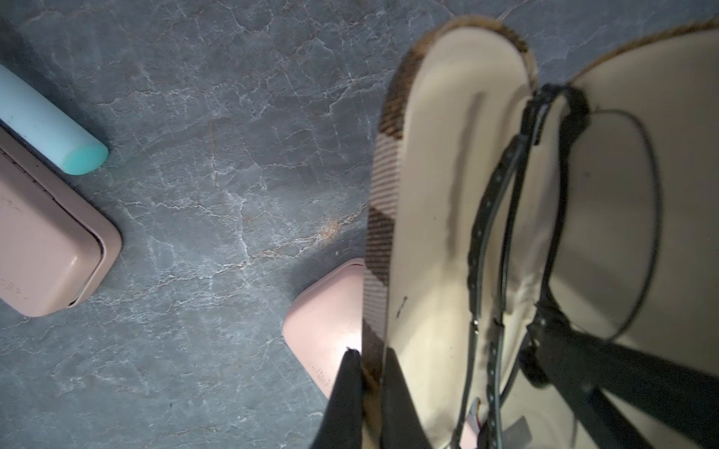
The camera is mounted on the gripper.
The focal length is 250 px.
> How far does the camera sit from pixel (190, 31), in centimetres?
15.7
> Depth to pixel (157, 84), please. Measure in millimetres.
163
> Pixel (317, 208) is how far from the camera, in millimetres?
173
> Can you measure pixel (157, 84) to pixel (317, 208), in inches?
5.0
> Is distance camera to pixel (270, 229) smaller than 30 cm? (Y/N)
Y
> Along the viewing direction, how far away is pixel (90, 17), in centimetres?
15.8
